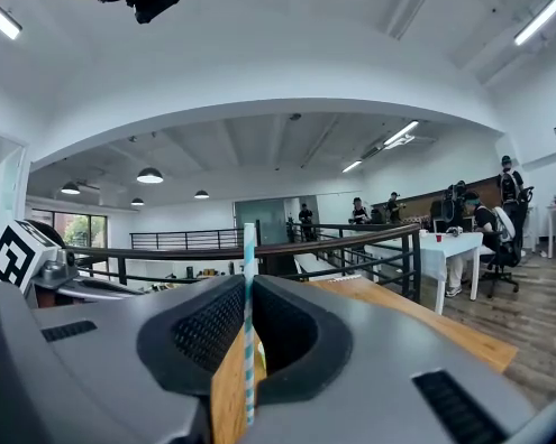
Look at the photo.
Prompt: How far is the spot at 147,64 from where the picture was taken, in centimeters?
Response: About 101.4 cm from the camera.

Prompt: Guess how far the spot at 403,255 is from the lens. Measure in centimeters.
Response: About 142.0 cm.

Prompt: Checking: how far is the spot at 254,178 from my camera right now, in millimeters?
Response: 6210 mm from the camera.

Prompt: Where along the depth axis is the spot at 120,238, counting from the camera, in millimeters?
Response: 5538 mm or so.

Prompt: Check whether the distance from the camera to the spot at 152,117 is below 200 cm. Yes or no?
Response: yes

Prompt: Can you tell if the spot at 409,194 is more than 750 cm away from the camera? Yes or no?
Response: no

